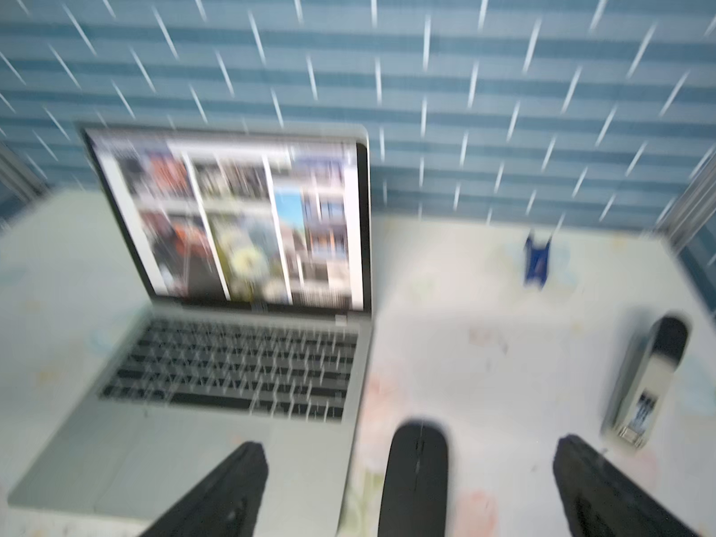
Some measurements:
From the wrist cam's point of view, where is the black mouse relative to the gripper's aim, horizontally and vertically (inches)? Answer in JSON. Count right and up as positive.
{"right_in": 0.5, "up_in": -7.6}

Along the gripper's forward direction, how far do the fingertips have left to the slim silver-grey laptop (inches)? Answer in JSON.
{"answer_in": 8.6}

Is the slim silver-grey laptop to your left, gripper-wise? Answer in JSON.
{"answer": true}

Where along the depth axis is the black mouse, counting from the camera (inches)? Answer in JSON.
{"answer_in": 11.4}

